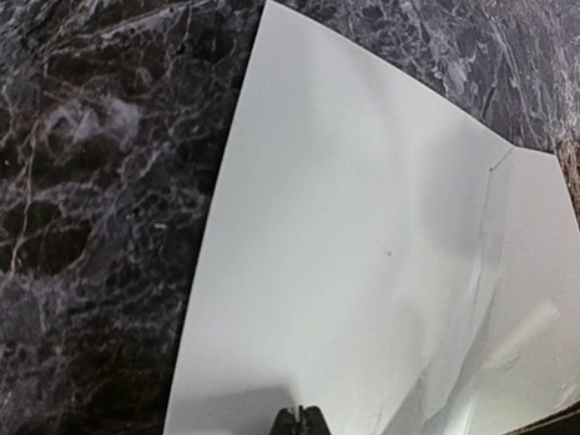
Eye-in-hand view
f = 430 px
Give me the range from the camera to the surface at 190,243. Report lengths in inches. about 3.5 inches
I need to know: is the surface at 402,158 nearer the camera than the surface at 131,424 is? (Y/N) N
Depth estimate for the surface at 172,183, please. Report lengths in inches. about 3.4 inches
Give the 3D distance separating the surface at 402,158 and the surface at 212,218. Report lengths in inches. about 2.3 inches
So how far away from us is the surface at 212,218 in this picture (inches)? about 3.6 inches
Range to the surface at 419,153 (inches)? about 4.8 inches
How far is the surface at 120,313 from me, looking through this camera (inches)? about 3.2 inches
Estimate the distance that separates the surface at 131,424 and the surface at 172,183. Report lengths in inches. about 2.1 inches
